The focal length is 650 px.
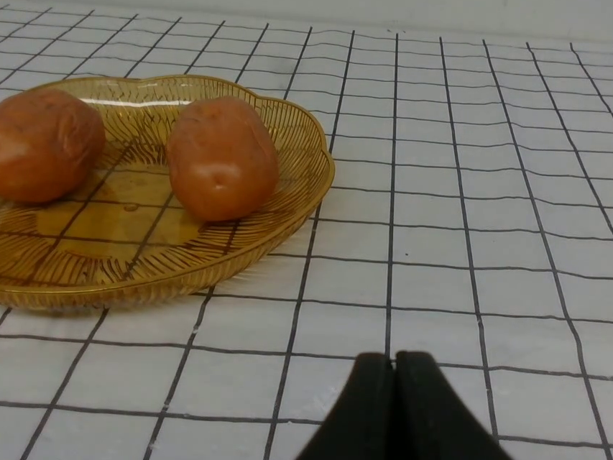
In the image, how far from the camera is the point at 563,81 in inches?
24.11

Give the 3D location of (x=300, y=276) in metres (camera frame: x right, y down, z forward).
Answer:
(-0.004, 0.026, 0.369)

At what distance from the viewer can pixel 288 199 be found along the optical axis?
41.4 centimetres

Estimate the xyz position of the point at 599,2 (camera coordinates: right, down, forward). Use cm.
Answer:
(32.0, -25.0, 69.0)

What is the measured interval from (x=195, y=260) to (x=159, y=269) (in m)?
0.020

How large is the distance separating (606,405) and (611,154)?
26.4 cm

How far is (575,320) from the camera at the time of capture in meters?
0.336

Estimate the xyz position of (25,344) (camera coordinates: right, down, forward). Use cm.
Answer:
(-13.3, 5.5, 32.8)

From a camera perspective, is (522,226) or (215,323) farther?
(522,226)

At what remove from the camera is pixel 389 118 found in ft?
1.779

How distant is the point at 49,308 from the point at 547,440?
235 mm

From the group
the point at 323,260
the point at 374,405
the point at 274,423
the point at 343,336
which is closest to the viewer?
the point at 374,405

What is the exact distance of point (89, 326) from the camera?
337mm

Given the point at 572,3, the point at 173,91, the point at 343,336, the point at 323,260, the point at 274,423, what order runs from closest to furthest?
the point at 274,423 → the point at 343,336 → the point at 323,260 → the point at 173,91 → the point at 572,3

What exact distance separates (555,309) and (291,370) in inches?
5.84

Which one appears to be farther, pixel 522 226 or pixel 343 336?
pixel 522 226

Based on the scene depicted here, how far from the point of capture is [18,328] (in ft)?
1.107

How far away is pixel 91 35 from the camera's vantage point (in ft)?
2.257

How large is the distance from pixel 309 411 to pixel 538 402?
106mm

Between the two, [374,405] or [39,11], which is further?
[39,11]

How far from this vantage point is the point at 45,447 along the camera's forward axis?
0.279 meters

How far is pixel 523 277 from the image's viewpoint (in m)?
0.367

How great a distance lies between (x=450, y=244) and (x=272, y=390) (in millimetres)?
153
